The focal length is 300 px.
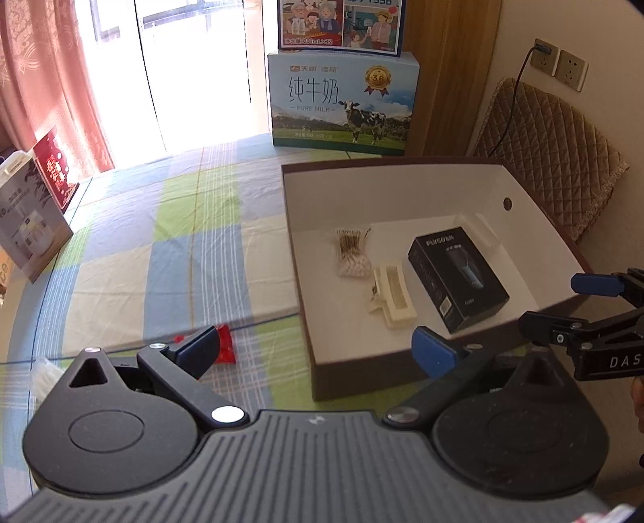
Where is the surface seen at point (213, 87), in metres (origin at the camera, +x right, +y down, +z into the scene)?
(-0.570, -0.939, 1.411)

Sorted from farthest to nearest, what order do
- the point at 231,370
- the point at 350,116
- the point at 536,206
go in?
the point at 350,116 → the point at 536,206 → the point at 231,370

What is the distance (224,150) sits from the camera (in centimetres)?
60.4

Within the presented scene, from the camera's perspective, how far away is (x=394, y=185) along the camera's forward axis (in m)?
0.400

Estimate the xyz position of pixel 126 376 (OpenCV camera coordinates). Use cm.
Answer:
(-6.4, 4.1, 8.2)

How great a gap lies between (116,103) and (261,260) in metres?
1.457

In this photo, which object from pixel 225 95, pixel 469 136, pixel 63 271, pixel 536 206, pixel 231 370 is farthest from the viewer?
pixel 225 95

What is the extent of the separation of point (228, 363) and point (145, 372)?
0.252 meters

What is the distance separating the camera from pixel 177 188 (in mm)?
517

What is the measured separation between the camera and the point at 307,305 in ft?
1.189

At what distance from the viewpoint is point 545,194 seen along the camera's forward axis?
584 millimetres

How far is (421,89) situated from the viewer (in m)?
0.679

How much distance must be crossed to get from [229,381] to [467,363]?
281 mm

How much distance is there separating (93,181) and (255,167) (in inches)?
15.99

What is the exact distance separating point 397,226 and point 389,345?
19.7 centimetres

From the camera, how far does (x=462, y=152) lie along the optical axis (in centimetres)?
90.6

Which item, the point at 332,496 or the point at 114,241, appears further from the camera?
the point at 114,241

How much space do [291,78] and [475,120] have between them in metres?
0.668

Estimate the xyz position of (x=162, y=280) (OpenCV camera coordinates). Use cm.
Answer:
(-21.7, 3.5, 38.4)

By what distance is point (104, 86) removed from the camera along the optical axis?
1.011 metres

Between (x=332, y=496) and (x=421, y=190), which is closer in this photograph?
(x=332, y=496)

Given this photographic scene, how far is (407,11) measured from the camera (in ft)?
1.639
